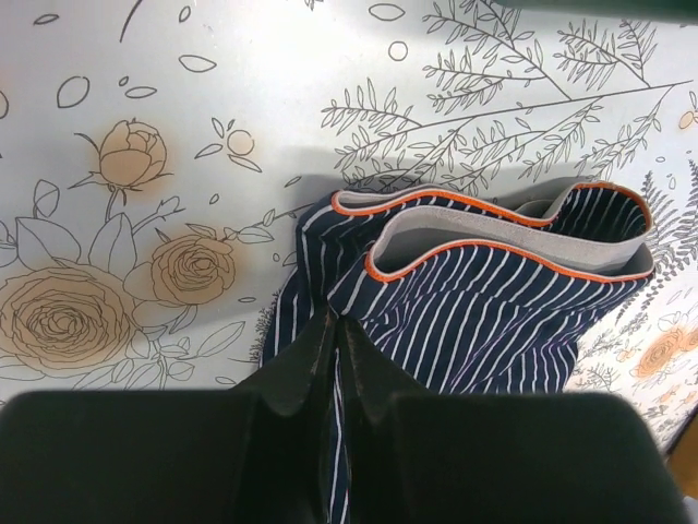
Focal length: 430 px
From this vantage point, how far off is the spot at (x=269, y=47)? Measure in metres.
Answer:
The spot at (x=269, y=47) sits about 0.115 m away.
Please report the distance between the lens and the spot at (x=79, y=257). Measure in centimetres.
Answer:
Roughly 12.3 cm.
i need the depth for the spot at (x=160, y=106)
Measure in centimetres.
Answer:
Maybe 11.2 cm.
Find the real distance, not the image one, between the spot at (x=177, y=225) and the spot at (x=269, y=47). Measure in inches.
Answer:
Just about 2.3 in.
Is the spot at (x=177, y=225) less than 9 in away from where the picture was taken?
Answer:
Yes.
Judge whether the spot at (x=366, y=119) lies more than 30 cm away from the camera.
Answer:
No.
